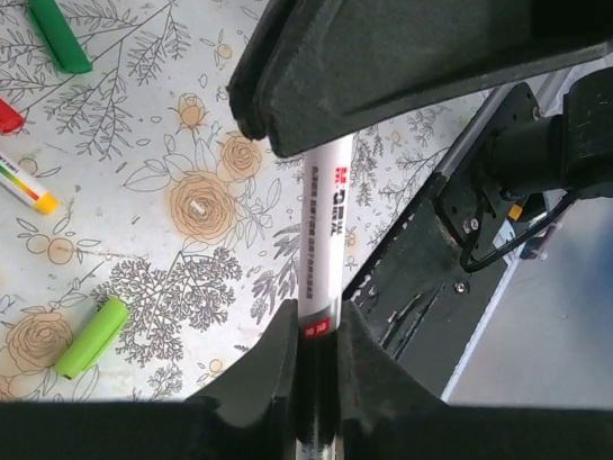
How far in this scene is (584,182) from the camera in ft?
1.157

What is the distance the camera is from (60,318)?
0.768ft

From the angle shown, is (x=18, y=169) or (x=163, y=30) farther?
(x=163, y=30)

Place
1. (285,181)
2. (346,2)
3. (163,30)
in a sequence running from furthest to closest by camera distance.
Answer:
(285,181), (163,30), (346,2)

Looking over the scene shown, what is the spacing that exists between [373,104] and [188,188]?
200 mm

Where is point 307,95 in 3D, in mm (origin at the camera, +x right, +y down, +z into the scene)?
(0, -24, 88)

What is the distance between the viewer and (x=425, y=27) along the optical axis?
9.4 cm

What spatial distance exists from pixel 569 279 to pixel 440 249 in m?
0.223

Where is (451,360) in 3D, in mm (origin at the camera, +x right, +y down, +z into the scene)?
(119, 107, 388)

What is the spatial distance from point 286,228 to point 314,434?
0.682 ft

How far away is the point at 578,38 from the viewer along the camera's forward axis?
0.103m

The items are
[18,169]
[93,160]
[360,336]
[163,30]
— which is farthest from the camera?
[163,30]

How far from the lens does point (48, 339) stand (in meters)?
0.231

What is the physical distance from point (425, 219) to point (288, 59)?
1.051 ft

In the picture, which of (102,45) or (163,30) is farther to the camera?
(163,30)

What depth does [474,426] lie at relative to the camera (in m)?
0.032

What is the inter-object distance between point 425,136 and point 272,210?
0.165 metres

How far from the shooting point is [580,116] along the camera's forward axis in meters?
0.346

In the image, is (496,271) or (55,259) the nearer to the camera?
(55,259)

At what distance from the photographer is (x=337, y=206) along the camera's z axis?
10.0 centimetres

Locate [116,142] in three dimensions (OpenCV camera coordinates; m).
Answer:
(-0.099, -0.046, 0.259)

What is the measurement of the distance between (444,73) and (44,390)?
0.225 m

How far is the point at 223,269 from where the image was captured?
28.5cm
